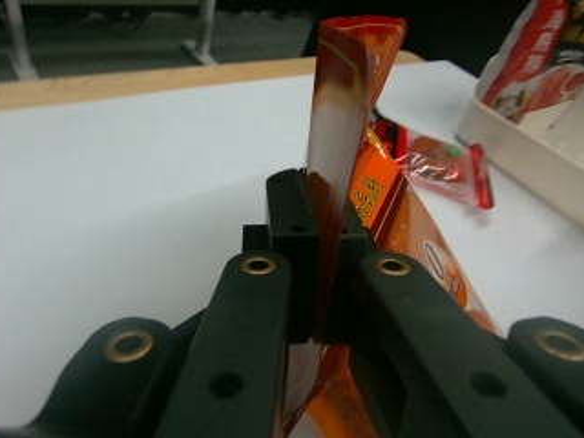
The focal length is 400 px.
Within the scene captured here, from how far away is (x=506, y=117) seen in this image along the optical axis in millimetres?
445

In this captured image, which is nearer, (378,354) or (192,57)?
(378,354)

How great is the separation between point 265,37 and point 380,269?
243.0 centimetres

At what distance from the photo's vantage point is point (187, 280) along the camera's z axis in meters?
0.238

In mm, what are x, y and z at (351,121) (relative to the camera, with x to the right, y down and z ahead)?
(11, -18, 75)

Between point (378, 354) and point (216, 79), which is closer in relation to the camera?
point (378, 354)

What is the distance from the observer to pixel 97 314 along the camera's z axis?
206 mm

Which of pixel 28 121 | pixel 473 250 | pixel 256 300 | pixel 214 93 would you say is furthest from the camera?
pixel 214 93

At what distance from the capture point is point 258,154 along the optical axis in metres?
0.348

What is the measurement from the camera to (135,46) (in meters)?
1.811

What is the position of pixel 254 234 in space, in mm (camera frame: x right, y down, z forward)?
(-10, 4, 102)

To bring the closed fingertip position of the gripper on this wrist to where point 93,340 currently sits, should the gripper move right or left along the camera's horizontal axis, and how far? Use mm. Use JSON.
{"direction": "left", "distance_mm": 30}

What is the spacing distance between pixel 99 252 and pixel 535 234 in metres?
0.375

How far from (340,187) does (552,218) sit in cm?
41.4

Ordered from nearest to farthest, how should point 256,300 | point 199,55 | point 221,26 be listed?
point 256,300 < point 199,55 < point 221,26

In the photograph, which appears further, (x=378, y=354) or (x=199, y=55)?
(x=199, y=55)

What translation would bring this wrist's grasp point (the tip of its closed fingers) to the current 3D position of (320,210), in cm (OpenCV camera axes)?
(0.6, 0.3, -1.8)

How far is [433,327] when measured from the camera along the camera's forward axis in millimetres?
61

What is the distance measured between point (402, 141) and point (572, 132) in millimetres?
246

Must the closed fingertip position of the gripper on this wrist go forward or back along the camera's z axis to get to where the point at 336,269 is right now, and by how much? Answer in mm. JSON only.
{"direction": "back", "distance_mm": 22}

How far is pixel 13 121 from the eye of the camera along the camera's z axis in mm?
293

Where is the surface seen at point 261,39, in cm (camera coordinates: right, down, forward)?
(-17.3, -102.0, 223.5)

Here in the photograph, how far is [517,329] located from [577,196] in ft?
1.348

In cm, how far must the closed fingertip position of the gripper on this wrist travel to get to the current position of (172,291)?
14.8

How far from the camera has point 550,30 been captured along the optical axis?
0.387 m

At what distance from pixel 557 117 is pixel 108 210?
0.516 meters

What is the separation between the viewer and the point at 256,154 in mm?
348
